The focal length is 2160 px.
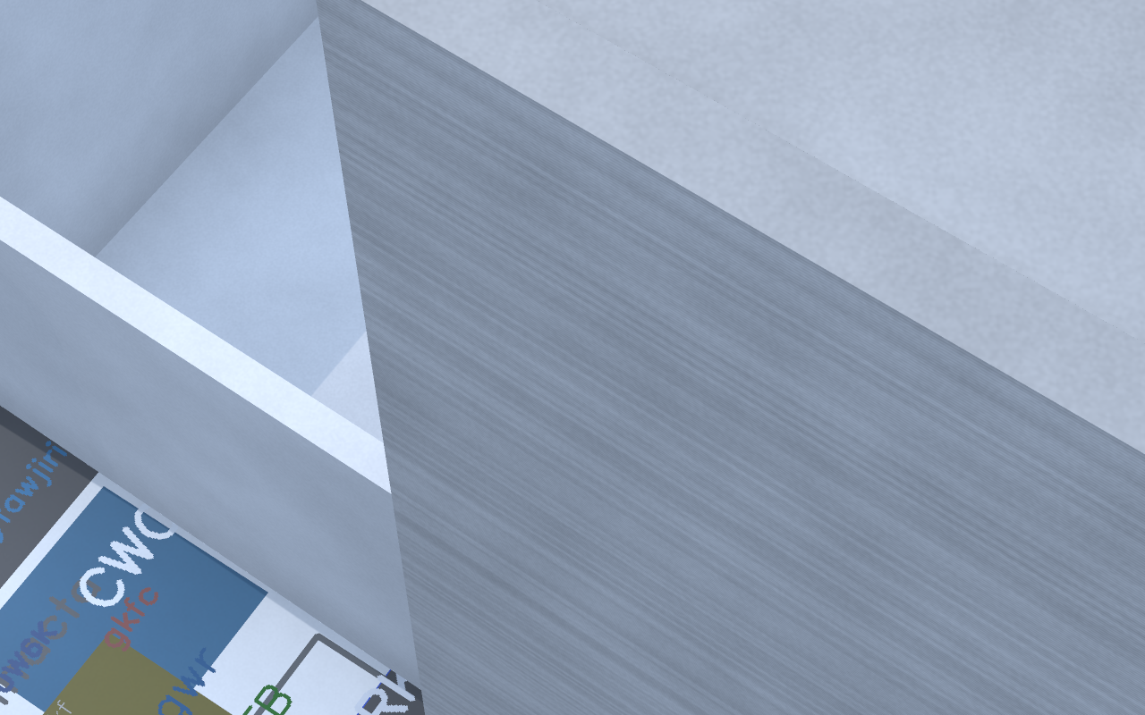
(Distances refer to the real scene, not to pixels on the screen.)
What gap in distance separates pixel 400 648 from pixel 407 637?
1.2 centimetres

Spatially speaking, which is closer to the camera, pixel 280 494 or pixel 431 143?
pixel 431 143

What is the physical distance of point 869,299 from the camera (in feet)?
0.72

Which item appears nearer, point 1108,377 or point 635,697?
point 1108,377

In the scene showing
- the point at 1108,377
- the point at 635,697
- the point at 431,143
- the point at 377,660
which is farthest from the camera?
the point at 377,660

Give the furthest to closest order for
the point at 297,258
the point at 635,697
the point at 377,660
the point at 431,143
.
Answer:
the point at 297,258, the point at 377,660, the point at 635,697, the point at 431,143

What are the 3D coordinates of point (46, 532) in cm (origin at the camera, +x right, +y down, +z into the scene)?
(-13.6, 4.5, 55.5)

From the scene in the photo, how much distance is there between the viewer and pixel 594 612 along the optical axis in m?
0.34

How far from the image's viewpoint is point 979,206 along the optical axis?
224 millimetres

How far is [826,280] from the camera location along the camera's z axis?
22.2 centimetres

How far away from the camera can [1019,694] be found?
0.27 meters

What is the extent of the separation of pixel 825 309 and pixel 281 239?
0.37 m

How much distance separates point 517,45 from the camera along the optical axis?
233 millimetres

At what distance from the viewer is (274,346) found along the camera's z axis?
1.855 feet

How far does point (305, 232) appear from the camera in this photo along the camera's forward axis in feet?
1.91

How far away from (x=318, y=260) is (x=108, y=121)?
68mm

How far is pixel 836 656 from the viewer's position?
0.977 feet

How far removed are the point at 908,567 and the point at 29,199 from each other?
32.9cm

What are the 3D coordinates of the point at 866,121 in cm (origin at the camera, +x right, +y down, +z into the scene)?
(3.1, -2.5, 22.9)

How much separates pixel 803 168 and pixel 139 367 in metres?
0.26

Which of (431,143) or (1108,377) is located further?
(431,143)

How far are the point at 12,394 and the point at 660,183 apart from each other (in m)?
0.35

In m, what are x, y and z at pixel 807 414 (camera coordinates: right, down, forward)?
(0.027, 0.007, 0.247)
